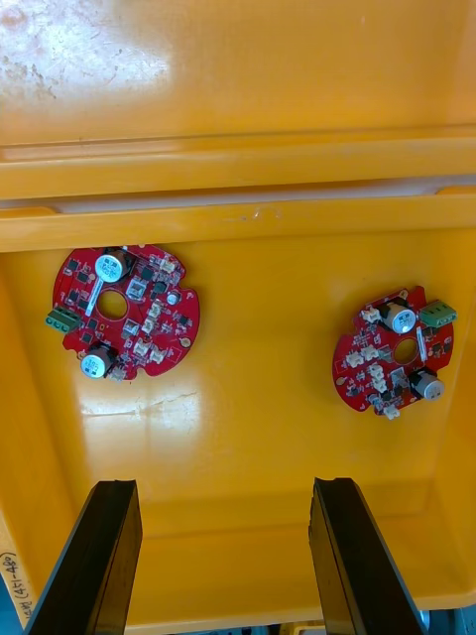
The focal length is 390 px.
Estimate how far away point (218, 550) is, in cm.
32.5
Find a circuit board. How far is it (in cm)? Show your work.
Pixel: (376, 344)
Endpoints: (347, 404), (421, 316)
Size in the image = √((421 - 347)² + (404 - 316)²) = 115 px
Physical size ≈ 7.7 cm
Distance = focal length · physical size / size in the image = 390 · 7.7 / 115 = 26.1 cm
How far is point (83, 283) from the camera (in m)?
0.235
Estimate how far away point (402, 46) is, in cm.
19.9
